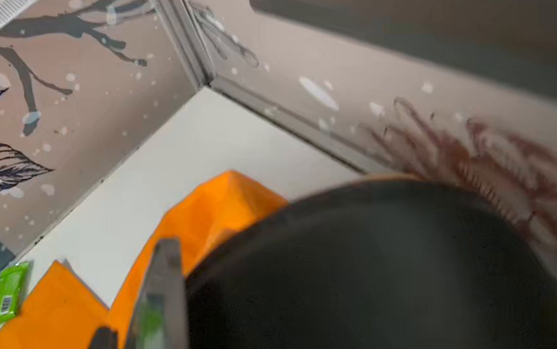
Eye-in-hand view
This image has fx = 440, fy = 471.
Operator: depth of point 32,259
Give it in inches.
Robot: 25.3 in
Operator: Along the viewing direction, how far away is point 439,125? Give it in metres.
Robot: 0.527 m
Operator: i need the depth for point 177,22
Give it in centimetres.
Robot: 72.6 cm
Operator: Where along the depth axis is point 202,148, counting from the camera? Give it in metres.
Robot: 0.689 m
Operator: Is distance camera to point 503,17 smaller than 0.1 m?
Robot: No
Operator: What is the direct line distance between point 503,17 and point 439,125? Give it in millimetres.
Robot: 364 mm
